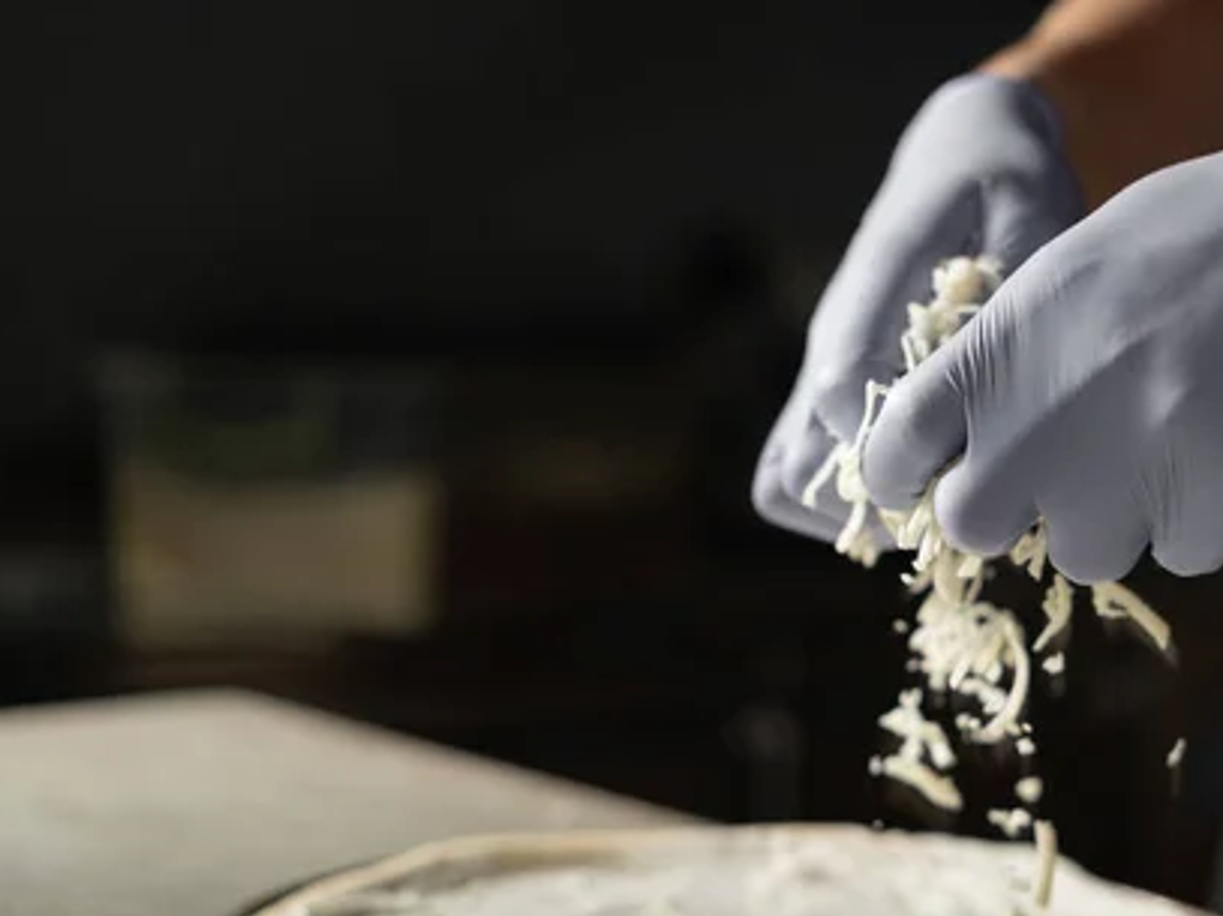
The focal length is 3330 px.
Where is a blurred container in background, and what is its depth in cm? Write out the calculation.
Pixel: (271, 497)
Endpoints: (112, 488), (440, 509)
Apparent size = sqrt((440 - 112)^2 + (509 - 488)^2) = 329 px
Physical size ≈ 20.5 cm
Distance from the camera = focal length * physical size / apparent size = 3330 * 20.5 / 329 = 207.5 cm
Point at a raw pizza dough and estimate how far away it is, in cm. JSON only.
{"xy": [746, 899], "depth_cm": 107.5}
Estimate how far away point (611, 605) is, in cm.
218.8
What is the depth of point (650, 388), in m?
2.376
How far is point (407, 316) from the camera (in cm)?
234.5
